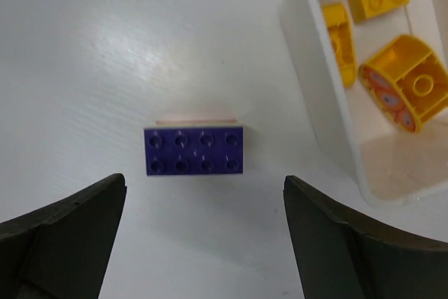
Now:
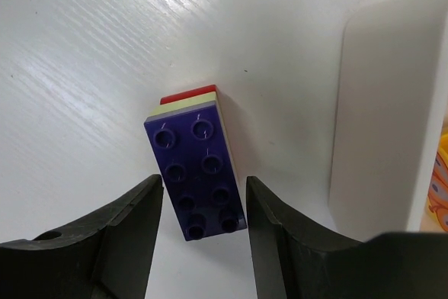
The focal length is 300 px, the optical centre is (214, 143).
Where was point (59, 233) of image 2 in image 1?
on the gripper
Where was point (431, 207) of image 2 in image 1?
[395, 119]
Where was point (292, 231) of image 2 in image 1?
on the gripper
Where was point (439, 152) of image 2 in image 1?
[373, 69]
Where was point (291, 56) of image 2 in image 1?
[250, 43]
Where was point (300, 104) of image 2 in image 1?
[268, 74]
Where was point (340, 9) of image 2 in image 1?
[271, 3]
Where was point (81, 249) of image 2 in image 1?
on the gripper
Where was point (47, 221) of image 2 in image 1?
hidden
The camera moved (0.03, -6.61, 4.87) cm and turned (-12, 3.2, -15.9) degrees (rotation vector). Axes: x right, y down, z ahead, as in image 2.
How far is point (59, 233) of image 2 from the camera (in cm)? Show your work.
Same point in image 1: it moves with the camera, so can't triangulate
Estimated depth: about 7.8 cm
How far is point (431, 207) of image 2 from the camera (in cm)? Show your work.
Same point in image 1: (395, 119)
Lens distortion: small
With the camera's turn undone = (395, 119) rotated by (12, -3.2, 15.9) degrees = (385, 105)
Shift in y = 105 - 207 = -102 px
Pixels from centre = 105 - 143 = -38 px
Depth = (focal length * move down - pixels from centre * move ahead) / shift = (300 * (-6.61) - (-38) * 4.87) / (-102) = (-1983 - (-185.06)) / (-102) = -1797.94 / (-102) = 17.6 cm
